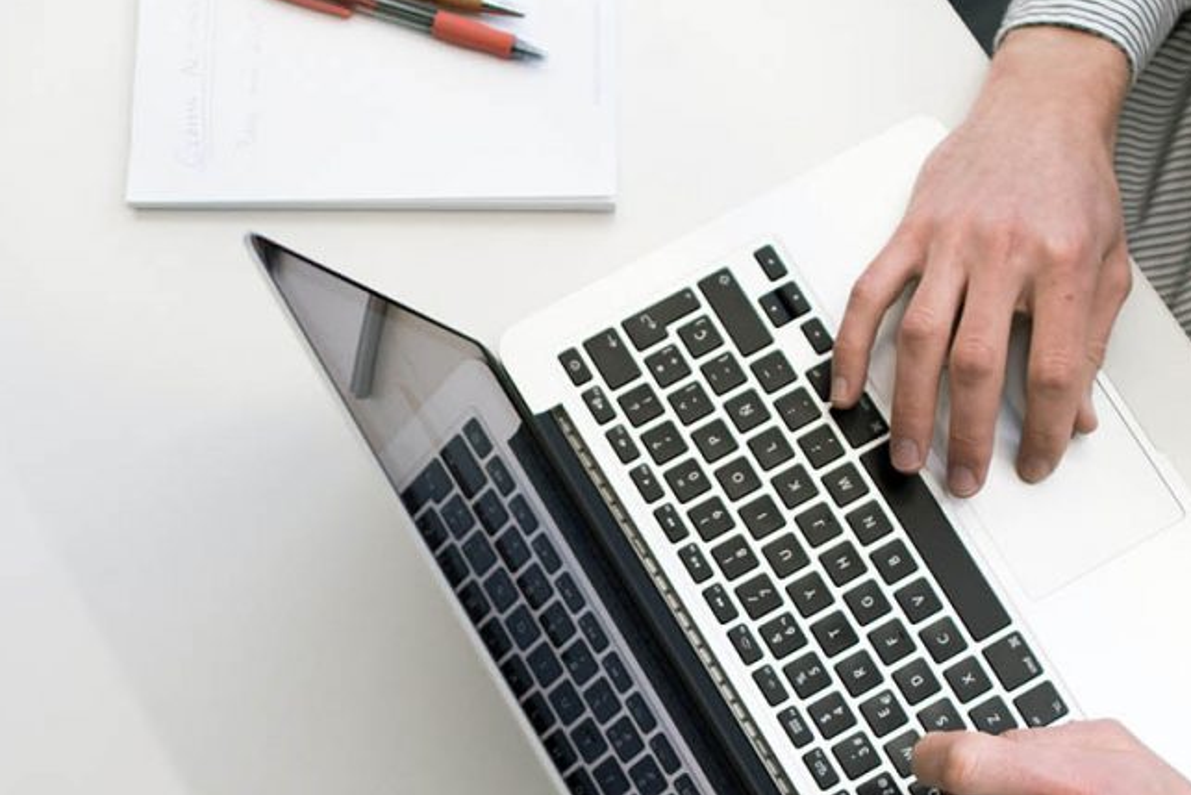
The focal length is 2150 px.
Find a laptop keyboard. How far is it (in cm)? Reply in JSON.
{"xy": [804, 556], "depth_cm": 86.1}
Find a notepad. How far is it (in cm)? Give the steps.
Location: (371, 76)
Edges: (141, 76), (608, 63)
Size in the image = √((608 - 141)² + (76 - 63)²) = 467 px
True size ≈ 20.8 cm
Depth = focal length · true size / size in the image = 2150 · 20.8 / 467 = 95.8 cm
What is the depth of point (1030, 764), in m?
0.79
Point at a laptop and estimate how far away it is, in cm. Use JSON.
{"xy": [786, 582], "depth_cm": 85.7}
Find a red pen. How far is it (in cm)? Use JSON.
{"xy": [380, 8], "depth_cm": 95.8}
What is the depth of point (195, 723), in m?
0.89
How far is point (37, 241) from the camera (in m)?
0.94
